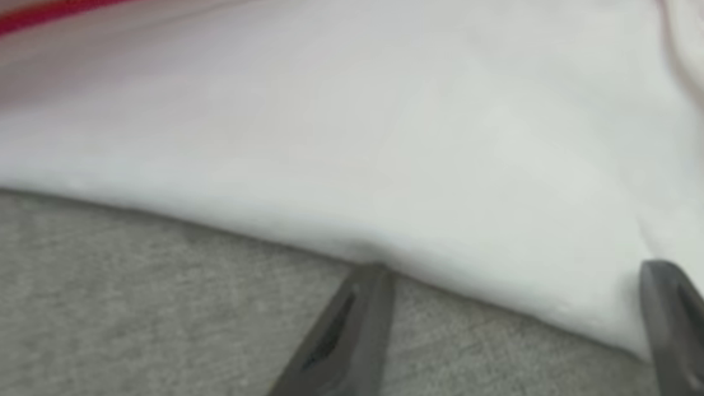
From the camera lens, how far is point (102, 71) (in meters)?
0.120

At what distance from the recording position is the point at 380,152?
0.363ft

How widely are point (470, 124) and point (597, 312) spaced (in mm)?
41

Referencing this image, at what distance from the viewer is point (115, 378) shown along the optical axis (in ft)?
0.323

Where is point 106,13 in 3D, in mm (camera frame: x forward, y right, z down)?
(121, -40, -31)

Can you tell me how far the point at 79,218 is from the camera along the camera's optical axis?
112 mm

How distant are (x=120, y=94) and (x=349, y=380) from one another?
6.5 centimetres

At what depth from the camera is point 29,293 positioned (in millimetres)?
105

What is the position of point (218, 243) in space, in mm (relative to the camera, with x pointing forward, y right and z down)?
(109, -21, 8)

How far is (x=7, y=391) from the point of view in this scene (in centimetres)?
9.8

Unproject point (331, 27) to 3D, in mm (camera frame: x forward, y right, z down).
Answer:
(121, -3, -31)

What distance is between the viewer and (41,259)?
0.355ft

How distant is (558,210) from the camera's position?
104 millimetres

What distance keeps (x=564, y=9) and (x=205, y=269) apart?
0.081m

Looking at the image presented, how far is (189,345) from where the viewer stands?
100 millimetres

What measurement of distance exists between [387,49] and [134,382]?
0.225 feet

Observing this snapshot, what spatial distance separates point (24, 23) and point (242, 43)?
1.33 inches
